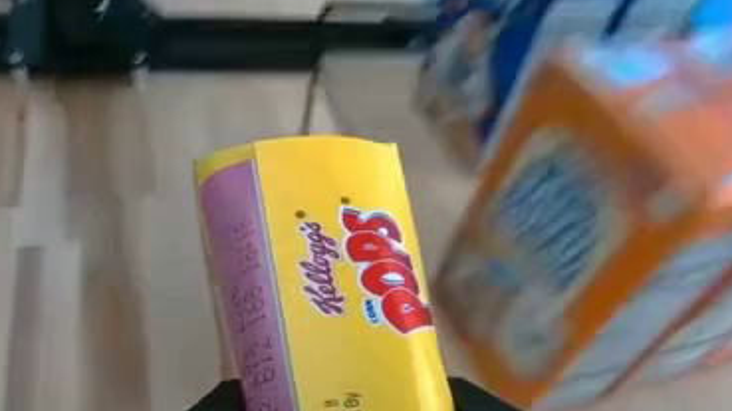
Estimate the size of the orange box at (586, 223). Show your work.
Actual span ≈ 12.3 cm
Edge pixels: (466, 344), (726, 84)
Span in pixels = √((726 - 466)² + (344 - 84)²) = 368 px
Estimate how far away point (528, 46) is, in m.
0.29
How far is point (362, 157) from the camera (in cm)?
11.8
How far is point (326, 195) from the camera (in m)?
0.11
